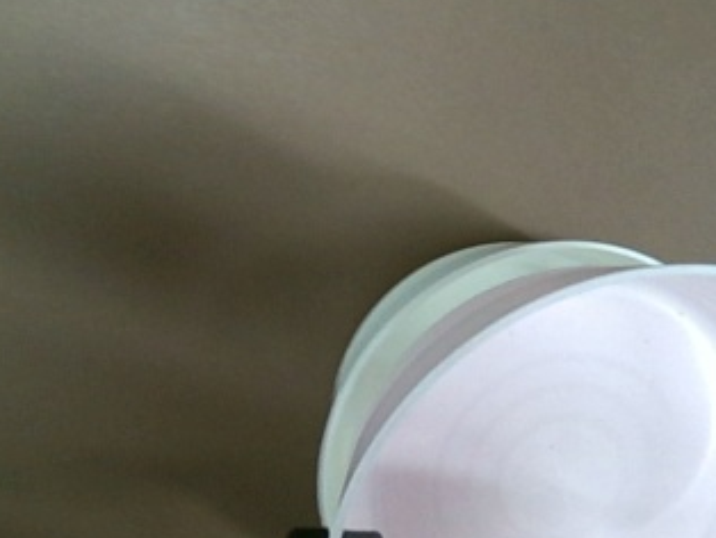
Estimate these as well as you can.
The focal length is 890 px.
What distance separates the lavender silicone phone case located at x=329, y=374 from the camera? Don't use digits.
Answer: not in view
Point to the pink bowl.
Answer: x=655, y=525
